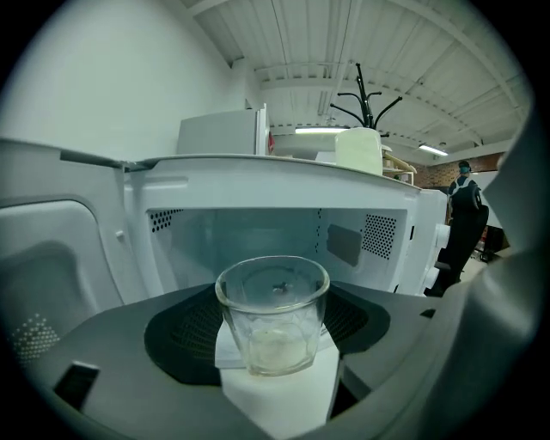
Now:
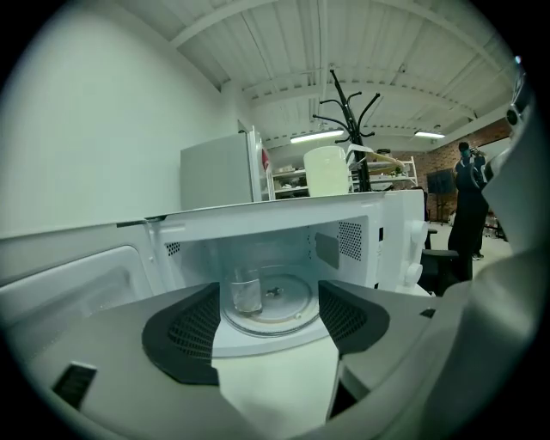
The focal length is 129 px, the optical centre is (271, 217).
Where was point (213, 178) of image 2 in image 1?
[213, 153]
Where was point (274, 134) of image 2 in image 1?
[279, 121]
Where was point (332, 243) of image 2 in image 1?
[351, 237]
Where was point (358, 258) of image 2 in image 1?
[386, 256]
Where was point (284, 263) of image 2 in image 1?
[288, 254]
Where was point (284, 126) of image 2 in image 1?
[290, 115]
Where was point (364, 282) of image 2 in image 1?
[388, 283]
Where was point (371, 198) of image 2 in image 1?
[408, 191]
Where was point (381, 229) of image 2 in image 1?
[413, 227]
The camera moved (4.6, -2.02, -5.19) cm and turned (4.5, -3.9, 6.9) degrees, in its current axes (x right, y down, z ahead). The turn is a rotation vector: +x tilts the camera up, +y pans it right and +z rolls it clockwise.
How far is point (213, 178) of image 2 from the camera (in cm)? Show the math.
Match in image 1: (213, 153)
Lens distortion: too large to triangulate
Estimated depth ≈ 73.6 cm
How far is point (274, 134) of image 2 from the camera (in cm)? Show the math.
Match in image 1: (279, 121)
Lens distortion: too large to triangulate
Estimated depth ≈ 313.7 cm
